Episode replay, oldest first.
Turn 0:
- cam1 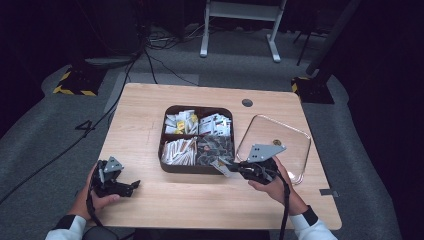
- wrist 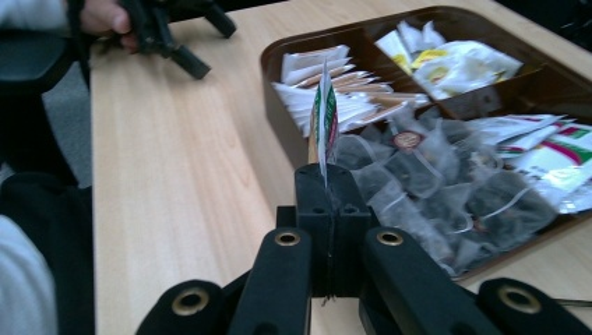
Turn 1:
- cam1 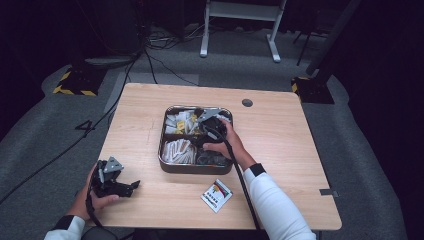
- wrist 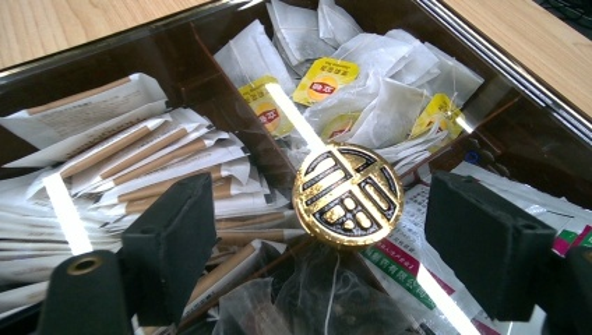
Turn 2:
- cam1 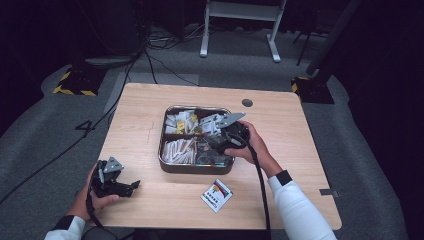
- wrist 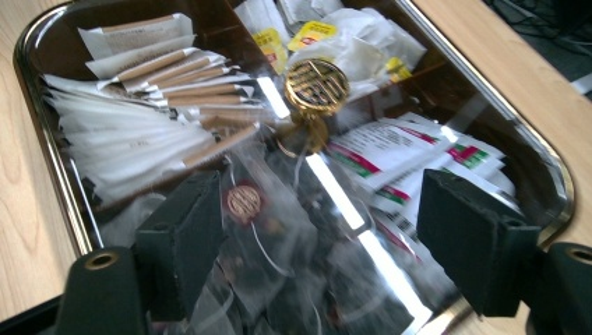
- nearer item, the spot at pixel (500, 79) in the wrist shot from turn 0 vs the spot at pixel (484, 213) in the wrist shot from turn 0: The spot at pixel (484, 213) in the wrist shot from turn 0
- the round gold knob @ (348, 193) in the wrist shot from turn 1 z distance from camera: 8.9cm
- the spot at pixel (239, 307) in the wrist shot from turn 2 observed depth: 13.2cm
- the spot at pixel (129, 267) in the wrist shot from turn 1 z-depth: 6.2cm
